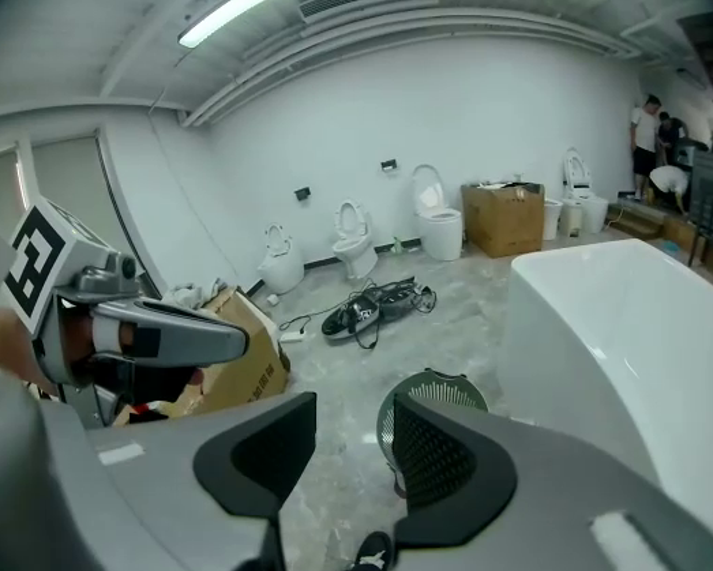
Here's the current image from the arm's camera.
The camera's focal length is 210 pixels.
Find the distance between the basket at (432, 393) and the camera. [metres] Depth: 0.66 metres.
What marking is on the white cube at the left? A black and white square code
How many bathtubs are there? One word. One
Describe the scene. A gripper is held out in a white-walled room with a grey floor, where several toilets stand along the far wall. Cardboard boxes, a dark bag with cables and a green slotted basket are around the floor, with a large glossy white bathtub on the right. A few people are in the far right corner.
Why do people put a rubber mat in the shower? It helps keep them from slipping on the wet surface.
